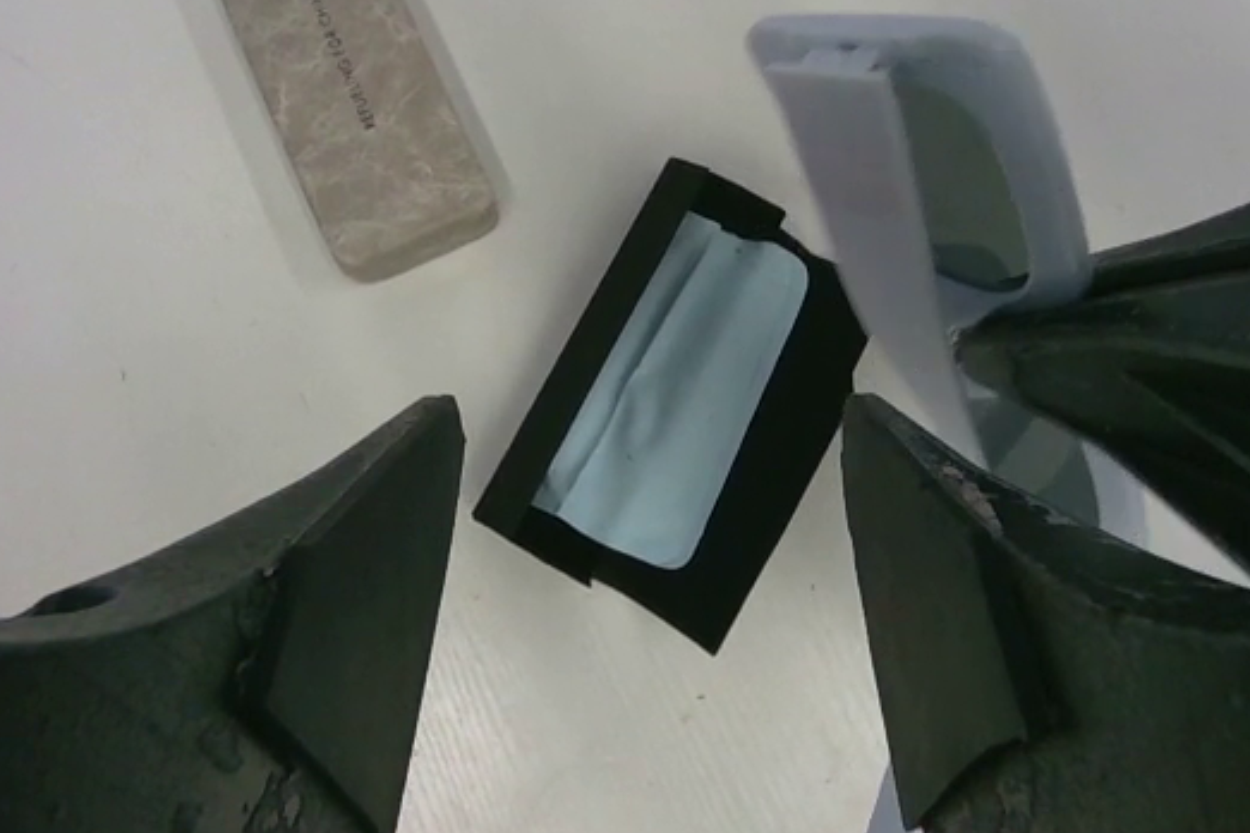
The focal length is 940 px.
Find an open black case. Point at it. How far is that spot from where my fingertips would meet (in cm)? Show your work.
Where the fingertips would meet: at (646, 415), depth ≈ 14.9 cm
Open black case: at (803, 405), depth ≈ 36.2 cm
Ahead = object depth - fingertip depth = 36.2 - 14.9 = 21.3 cm
Right of the fingertips ≈ 5.7 cm
Down from the fingertips ≈ 2.4 cm
Straight-line distance = √(ahead² + right² + down²) = √(21.3² + 5.7² + 2.4²) = 22.2 cm
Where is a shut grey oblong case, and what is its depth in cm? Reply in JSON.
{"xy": [348, 77], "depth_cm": 36.4}
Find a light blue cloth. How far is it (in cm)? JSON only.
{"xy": [683, 381], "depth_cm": 37.3}
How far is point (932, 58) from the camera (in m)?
0.113
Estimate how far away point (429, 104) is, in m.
0.364
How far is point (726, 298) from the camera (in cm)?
38.2
